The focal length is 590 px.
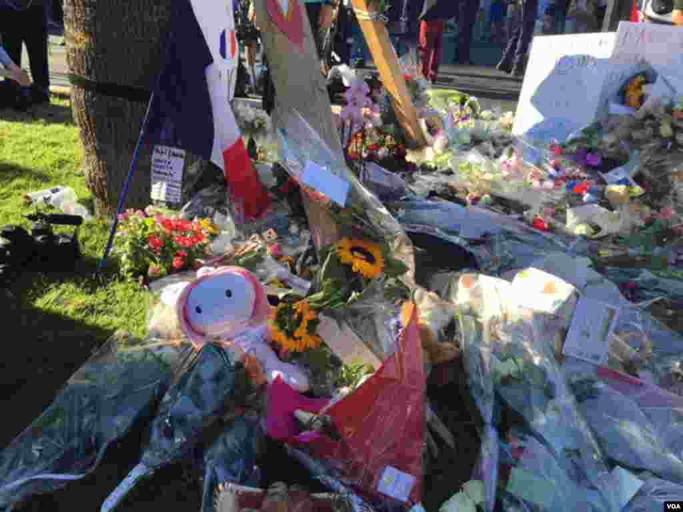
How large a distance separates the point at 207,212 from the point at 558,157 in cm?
294

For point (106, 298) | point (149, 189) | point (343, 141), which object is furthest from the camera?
point (343, 141)

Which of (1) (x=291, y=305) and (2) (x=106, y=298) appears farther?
(2) (x=106, y=298)

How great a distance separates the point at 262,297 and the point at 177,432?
62 cm

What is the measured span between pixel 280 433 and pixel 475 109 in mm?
4758

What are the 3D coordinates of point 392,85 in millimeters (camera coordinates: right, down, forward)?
(420, -1407, 4836)

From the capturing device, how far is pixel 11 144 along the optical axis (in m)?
4.56

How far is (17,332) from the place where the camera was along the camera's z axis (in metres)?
2.38

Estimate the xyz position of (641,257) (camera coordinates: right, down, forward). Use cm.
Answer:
(171, 1, 335)

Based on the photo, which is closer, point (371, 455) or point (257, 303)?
point (371, 455)

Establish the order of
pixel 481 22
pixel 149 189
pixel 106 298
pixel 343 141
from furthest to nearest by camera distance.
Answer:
pixel 481 22 > pixel 343 141 > pixel 149 189 > pixel 106 298

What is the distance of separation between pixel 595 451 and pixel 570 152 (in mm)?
3402

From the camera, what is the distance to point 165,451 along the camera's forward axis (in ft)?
5.48

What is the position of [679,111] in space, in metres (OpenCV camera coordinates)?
(2.52, -1.08, 4.38)

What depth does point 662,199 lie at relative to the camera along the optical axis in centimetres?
407

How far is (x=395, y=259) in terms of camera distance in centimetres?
231

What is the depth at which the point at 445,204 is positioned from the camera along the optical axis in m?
3.64

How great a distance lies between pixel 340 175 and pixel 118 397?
3.96 feet

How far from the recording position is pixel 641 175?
432cm

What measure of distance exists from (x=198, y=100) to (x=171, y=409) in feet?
5.35

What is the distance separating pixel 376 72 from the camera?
24.3ft

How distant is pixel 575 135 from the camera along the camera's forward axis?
15.9ft
